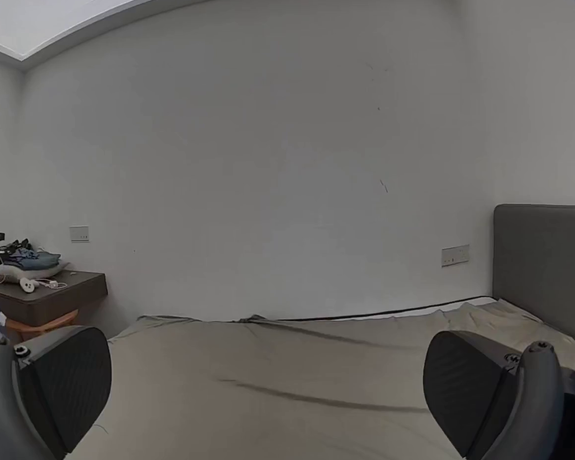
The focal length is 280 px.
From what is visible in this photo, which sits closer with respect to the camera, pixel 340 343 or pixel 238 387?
pixel 238 387

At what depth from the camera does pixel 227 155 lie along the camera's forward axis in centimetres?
137.2

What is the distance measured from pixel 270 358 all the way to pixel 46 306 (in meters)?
1.083

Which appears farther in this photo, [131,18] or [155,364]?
[131,18]

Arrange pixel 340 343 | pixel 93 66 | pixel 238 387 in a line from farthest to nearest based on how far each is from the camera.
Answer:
pixel 93 66 → pixel 340 343 → pixel 238 387

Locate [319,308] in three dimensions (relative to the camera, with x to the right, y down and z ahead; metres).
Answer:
(0.167, 0.410, 1.427)

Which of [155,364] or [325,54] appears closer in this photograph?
[155,364]

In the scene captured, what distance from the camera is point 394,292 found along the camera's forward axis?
54.78 inches

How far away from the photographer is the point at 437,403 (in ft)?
0.247

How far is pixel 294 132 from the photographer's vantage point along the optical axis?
4.389 feet

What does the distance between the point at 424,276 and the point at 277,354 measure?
84.7 cm

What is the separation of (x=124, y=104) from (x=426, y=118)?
1.731m

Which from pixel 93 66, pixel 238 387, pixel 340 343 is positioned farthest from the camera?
pixel 93 66

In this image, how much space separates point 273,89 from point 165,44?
766 mm

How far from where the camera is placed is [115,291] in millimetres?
1497

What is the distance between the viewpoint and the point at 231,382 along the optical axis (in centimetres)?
89.5

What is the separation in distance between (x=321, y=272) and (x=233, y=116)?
918 millimetres

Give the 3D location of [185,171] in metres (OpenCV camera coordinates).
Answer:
(-0.536, -0.302, 1.394)

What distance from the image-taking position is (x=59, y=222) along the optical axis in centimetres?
147.6

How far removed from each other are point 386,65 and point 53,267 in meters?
2.248

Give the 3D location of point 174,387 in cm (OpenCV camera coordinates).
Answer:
(-37.9, 56.0, 83.8)

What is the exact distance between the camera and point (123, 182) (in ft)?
4.664

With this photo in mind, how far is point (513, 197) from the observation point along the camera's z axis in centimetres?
116.0
